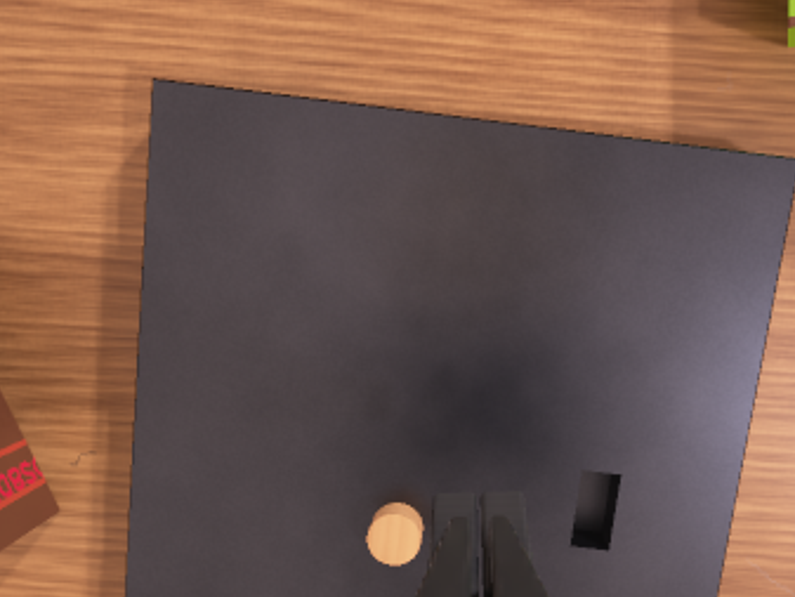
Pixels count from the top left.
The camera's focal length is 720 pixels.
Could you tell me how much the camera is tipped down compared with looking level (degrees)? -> ~81 deg.
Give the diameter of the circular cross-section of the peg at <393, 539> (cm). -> ~1 centimetre.
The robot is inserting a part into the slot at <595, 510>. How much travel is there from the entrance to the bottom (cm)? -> ~1 centimetre.
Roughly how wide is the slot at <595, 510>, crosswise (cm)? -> ~1 centimetre.
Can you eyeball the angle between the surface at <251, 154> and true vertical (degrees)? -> ~90 deg.
